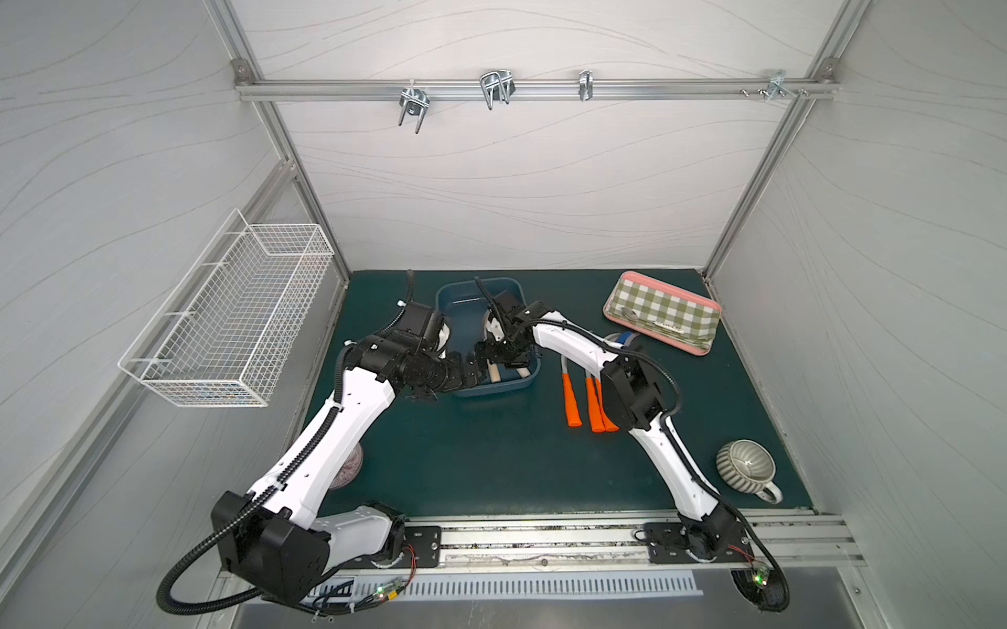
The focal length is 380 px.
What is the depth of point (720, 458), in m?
0.819
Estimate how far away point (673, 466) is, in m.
0.647
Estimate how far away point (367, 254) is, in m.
1.216
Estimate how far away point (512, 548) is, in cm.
75.9
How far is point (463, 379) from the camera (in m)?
0.676
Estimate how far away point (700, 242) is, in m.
1.192
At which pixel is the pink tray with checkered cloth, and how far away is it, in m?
(679, 317), 1.120 m
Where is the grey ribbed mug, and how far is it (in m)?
(748, 466), 0.847 m
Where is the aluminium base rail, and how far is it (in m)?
(492, 542), 0.767 m
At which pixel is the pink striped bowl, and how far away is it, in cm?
(352, 467), 83.6 cm
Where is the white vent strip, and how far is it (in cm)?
(414, 585), 71.4 cm
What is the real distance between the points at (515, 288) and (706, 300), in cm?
58.9
